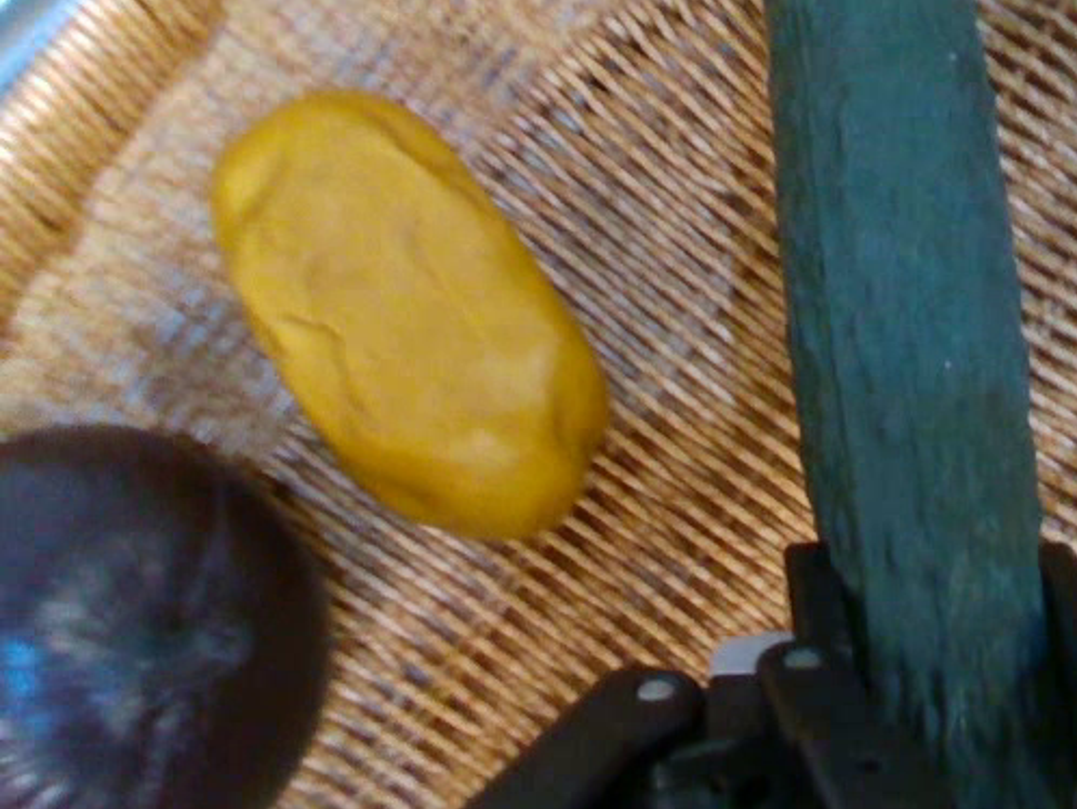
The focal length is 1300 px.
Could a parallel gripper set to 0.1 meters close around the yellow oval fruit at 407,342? Yes
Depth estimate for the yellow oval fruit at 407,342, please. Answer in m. About 0.227 meters.
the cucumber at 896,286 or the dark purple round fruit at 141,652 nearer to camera The cucumber, I think.
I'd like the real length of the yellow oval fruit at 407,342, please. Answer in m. It comes to about 0.091 meters.
